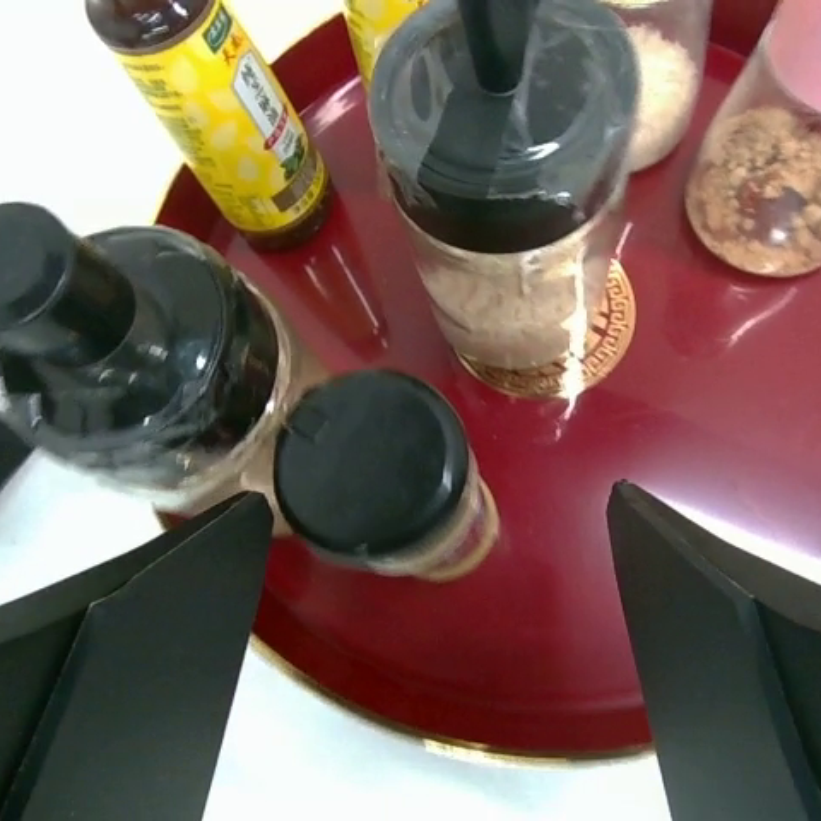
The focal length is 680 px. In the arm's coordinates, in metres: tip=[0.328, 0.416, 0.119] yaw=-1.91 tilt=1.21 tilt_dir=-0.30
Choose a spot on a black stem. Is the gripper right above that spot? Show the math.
Black stem: at (498, 43)
Where the gripper would land: (437, 503)
Error right in the image: about 0.020 m
Error up in the image: about 0.084 m
Image right, in the arm's axes = (cos(yaw), sin(yaw)) = (cos(-1.91), sin(-1.91)) = (-0.333, -0.943)
Image up, in the arm's axes = (-sin(yaw), cos(yaw)) = (0.943, -0.333)
Move = error right * image right + error up * image up = 0.020 * (-0.333, -0.943) + 0.084 * (0.943, -0.333) = (0.073, -0.047) m
Goal = tip + move = (0.328, 0.416) + (0.073, -0.047) = (0.401, 0.369) m
Distance to move = sqrt(0.073^2 + (-0.047)^2) = 0.087 m
Lined up (within 0.02 m)? 0.087 >= 0.02, so no
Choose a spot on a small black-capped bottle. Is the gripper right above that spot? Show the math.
Small black-capped bottle: at (373, 471)
Where the gripper would land: (437, 503)
Error right in the image: about -0.010 m
Error up in the image: about 0.004 m
Image right, in the arm's axes = (cos(yaw), sin(yaw)) = (cos(-1.91), sin(-1.91)) = (-0.333, -0.943)
Image up, in the arm's axes = (-sin(yaw), cos(yaw)) = (0.943, -0.333)
Move = error right * image right + error up * image up = -0.010 * (-0.333, -0.943) + 0.004 * (0.943, -0.333) = (0.007, 0.008) m
Goal = tip + move = (0.328, 0.416) + (0.007, 0.008) = (0.335, 0.424) m
Distance to move = sqrt(0.007^2 + 0.008^2) = 0.011 m
Lined up (within 0.02 m)? 0.011 < 0.02, so yes
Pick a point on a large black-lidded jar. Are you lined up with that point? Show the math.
Large black-lidded jar: at (134, 351)
Where the gripper would land: (437, 503)
Error right in the image: about -0.057 m
Error up in the image: about 0.027 m
Image right, in the arm's axes = (cos(yaw), sin(yaw)) = (cos(-1.91), sin(-1.91)) = (-0.333, -0.943)
Image up, in the arm's axes = (-sin(yaw), cos(yaw)) = (0.943, -0.333)
Move = error right * image right + error up * image up = -0.057 * (-0.333, -0.943) + 0.027 * (0.943, -0.333) = (0.044, 0.045) m
Goal = tip + move = (0.328, 0.416) + (0.044, 0.045) = (0.372, 0.461) m
Distance to move = sqrt(0.044^2 + 0.045^2) = 0.063 m
Lined up (within 0.02 m)? 0.063 >= 0.02, so no
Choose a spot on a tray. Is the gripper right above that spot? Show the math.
Tray: at (731, 394)
Where the gripper would land: (437, 503)
Error right in the image: about 0.091 m
Error up in the image: about 0.053 m
Image right, in the arm's axes = (cos(yaw), sin(yaw)) = (cos(-1.91), sin(-1.91)) = (-0.333, -0.943)
Image up, in the arm's axes = (-sin(yaw), cos(yaw)) = (0.943, -0.333)
Move = error right * image right + error up * image up = 0.091 * (-0.333, -0.943) + 0.053 * (0.943, -0.333) = (0.020, -0.103) m
Goal = tip + move = (0.328, 0.416) + (0.020, -0.103) = (0.348, 0.313) m
Distance to move = sqrt(0.020^2 + (-0.103)^2) = 0.105 m
Lined up (within 0.02 m)? 0.105 >= 0.02, so no
